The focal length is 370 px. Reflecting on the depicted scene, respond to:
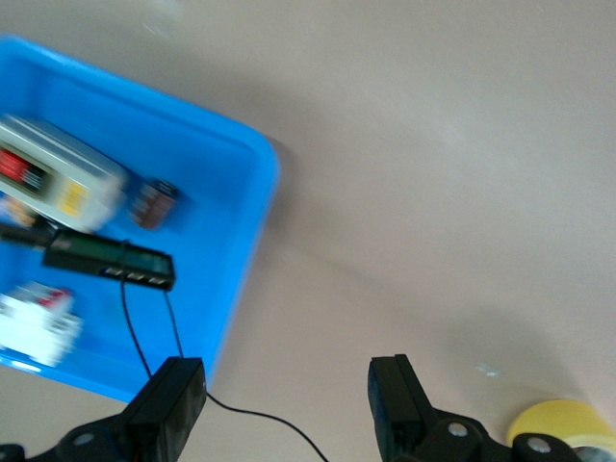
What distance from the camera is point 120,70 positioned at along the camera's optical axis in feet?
1.082

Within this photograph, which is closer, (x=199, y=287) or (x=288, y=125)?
(x=288, y=125)

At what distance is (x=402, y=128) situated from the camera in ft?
1.104

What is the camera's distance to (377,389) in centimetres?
12.7

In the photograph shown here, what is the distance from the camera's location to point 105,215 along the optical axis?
34.7cm

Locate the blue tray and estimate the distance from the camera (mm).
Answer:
(235,288), 362 mm

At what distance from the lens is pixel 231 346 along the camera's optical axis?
0.420 m

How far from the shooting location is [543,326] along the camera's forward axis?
0.395 meters

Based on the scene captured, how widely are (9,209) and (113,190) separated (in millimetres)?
106

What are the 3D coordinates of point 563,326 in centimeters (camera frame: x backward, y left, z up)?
(-39.4, -26.9, -9.8)

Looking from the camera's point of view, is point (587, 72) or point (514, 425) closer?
point (587, 72)

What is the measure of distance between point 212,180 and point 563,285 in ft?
1.212

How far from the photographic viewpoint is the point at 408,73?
32.1cm

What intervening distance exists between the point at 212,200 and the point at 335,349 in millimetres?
210

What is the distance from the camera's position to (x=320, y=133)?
1.117 ft

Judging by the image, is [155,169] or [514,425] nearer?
[155,169]

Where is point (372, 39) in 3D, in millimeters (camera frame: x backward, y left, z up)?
(-314, -52, 165)

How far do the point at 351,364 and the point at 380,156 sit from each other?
0.763 feet
